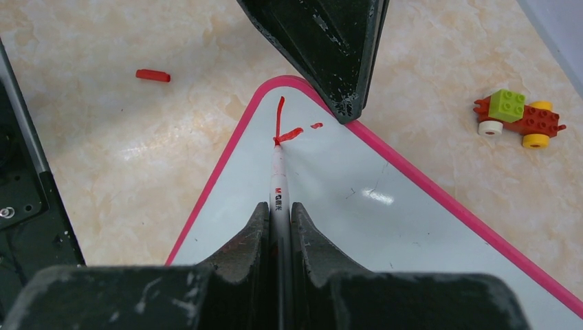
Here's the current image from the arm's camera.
distance between the spot at pixel (392, 138) and the white marker at (278, 174)	29 cm.
point-to-point distance the spot at pixel (3, 104)–the spot at pixel (102, 166)	15 cm.
the spot at pixel (3, 104) distance to camera	37 cm.
the spot at pixel (392, 138) to the white marker at (278, 174) depth separation	24 cm.
estimated 3D distance, the spot at pixel (354, 176) to the spot at pixel (300, 181)	4 cm.
the spot at pixel (102, 166) distance from lens	37 cm.
